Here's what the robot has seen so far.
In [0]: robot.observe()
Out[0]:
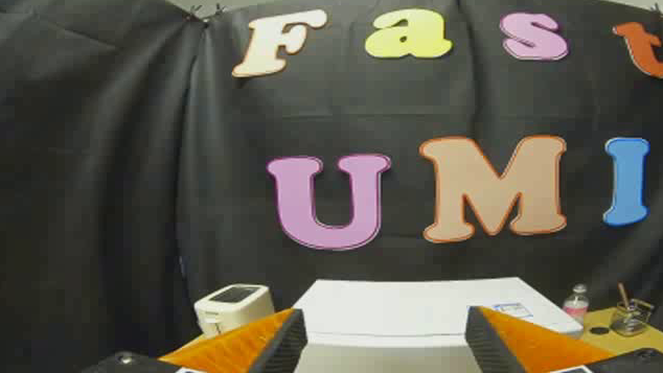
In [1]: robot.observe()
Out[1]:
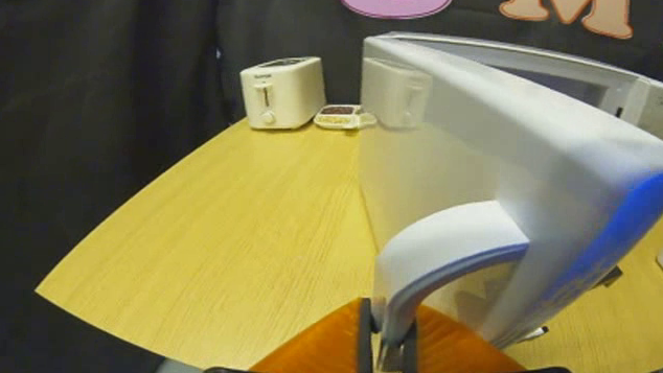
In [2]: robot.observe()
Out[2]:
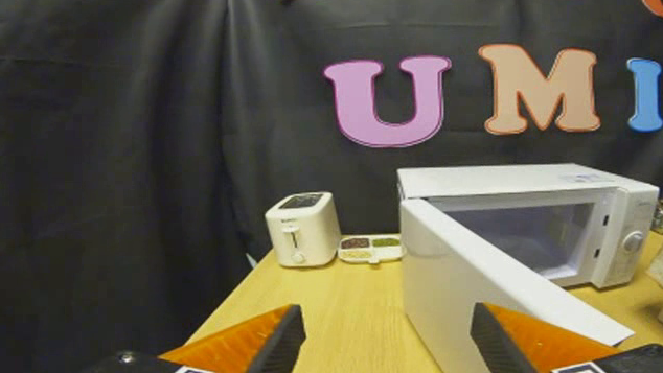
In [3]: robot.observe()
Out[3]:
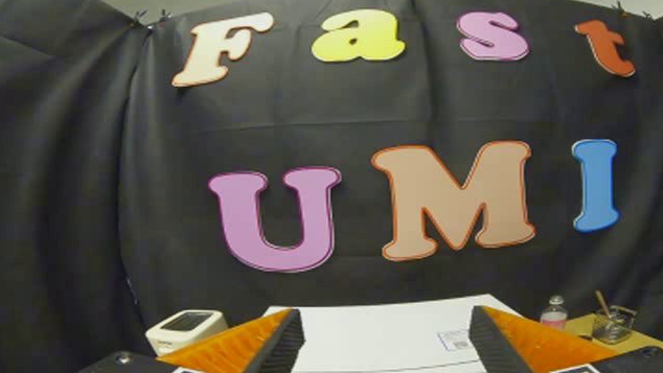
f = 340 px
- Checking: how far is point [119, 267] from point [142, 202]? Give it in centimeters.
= 21.7
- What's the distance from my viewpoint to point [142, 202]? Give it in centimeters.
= 68.7
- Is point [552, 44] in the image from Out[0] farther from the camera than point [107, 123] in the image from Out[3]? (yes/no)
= no
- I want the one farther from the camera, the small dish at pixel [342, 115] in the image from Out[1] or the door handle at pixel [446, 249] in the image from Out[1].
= small dish
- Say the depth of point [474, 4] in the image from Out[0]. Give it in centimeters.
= 62.5
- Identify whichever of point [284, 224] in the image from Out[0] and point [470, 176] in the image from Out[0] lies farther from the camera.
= point [284, 224] in the image from Out[0]
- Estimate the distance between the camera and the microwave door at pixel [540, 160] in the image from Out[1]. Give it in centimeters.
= 7.2
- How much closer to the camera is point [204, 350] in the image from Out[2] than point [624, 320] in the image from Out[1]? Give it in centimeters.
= 10.5
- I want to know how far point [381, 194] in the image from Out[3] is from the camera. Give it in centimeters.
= 62.7
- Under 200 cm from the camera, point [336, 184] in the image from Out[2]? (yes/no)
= yes
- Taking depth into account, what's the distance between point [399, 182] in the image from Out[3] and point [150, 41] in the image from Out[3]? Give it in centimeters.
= 73.7
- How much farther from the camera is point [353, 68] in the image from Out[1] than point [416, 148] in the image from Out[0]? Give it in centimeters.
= 10.4
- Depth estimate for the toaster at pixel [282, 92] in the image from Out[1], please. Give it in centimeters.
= 60.9
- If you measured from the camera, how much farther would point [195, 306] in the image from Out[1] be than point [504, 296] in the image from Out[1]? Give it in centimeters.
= 18.4
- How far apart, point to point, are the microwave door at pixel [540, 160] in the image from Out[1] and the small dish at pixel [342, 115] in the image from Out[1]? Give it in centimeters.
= 60.2
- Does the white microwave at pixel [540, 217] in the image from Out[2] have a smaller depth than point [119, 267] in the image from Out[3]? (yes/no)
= yes
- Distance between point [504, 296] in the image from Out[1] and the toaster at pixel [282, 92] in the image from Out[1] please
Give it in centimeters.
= 59.1
